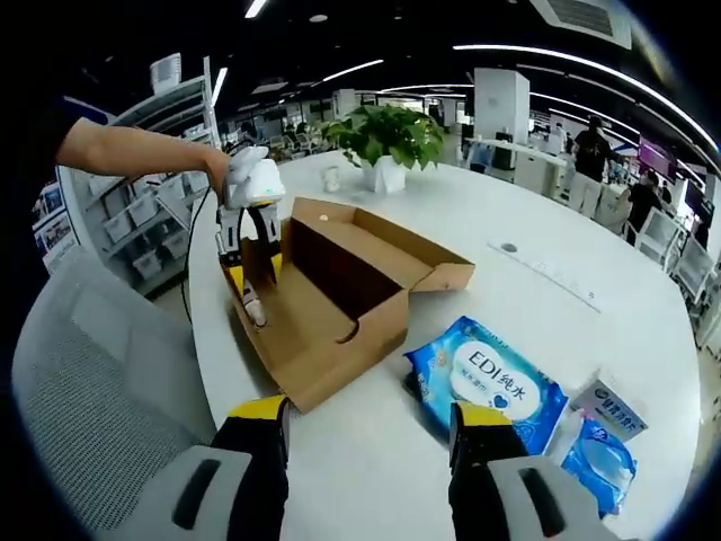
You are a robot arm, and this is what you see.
So how far away from us is the potted green plant in this picture? Answer in inches. Round it. Just the number. Not visible? Then just say "none". Answer: 23
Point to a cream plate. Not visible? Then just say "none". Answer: none
